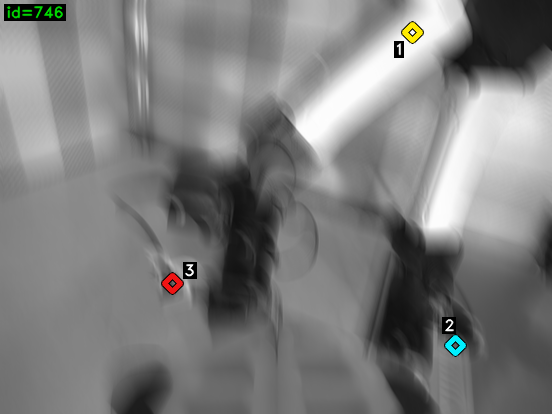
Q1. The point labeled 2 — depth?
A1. About 47.1 cm.

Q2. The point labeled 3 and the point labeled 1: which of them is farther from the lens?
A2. The point labeled 3.

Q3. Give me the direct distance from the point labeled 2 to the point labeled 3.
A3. About 39.6 cm.

